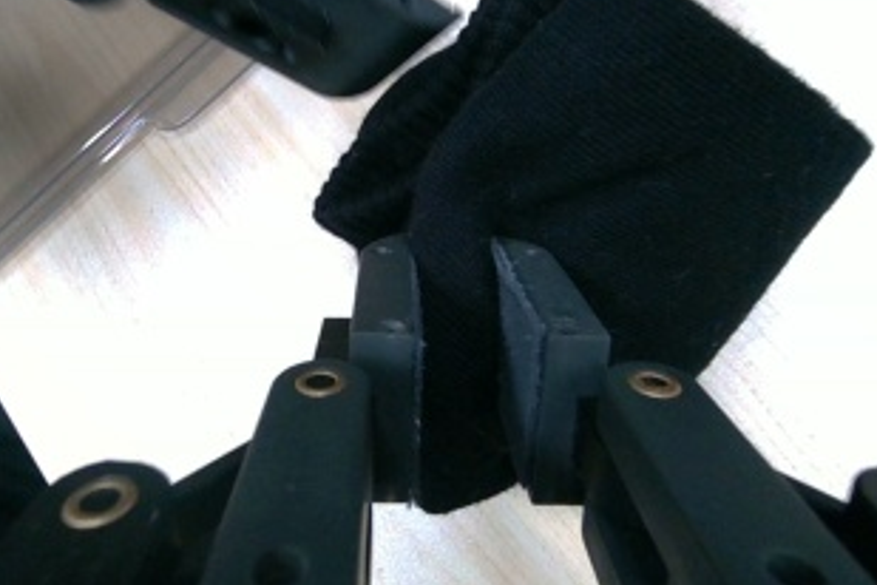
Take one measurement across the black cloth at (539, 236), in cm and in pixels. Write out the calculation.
Actual size ≈ 6.9 cm
Edges: (375, 107), (703, 365)
Apparent size = √((703 − 375)² + (365 − 107)²) = 417 px
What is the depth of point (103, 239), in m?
0.164
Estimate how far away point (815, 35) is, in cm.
13.4
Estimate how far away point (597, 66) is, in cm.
8.7
